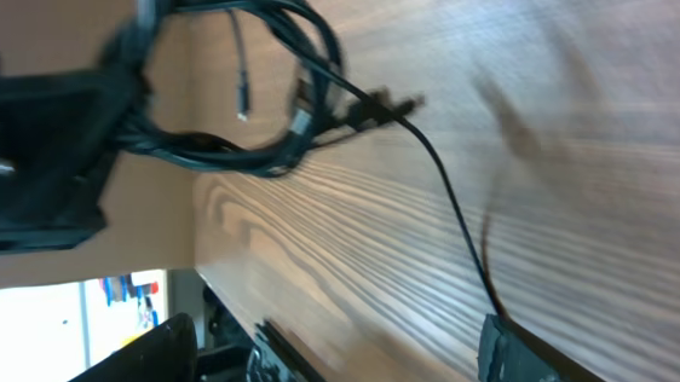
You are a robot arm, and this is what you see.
The spot at <94, 172> further away than the spot at <171, 277>? Answer: No.
Distance from camera to the spot at <219, 69>: does it exceed 0.4 meters? Answer: Yes.
how far away is the spot at <462, 50> from the camera in this shot
[meters] Answer: Its depth is about 0.248 meters.
How far is the spot at <94, 172> to the spot at <219, 69>? [meters] Answer: Roughly 0.518 meters in a straight line.
